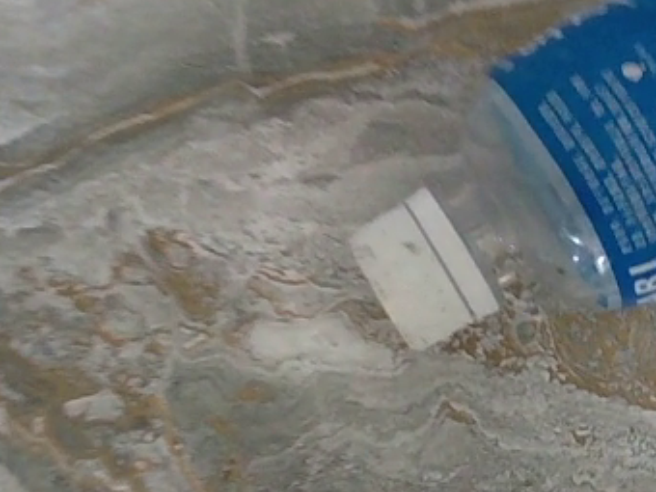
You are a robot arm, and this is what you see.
the table at (85, 110) camera range: 22.3 centimeters
the point at (178, 47) distance from lens: 22.1 centimeters
depth at the point at (301, 22): 21.5 centimeters
the point at (68, 267) observed depth: 21.7 centimeters
the point at (448, 6) z distance from camera: 20.8 centimeters
3D distance between the point at (39, 180) and the table at (85, 110): 2.4 centimeters
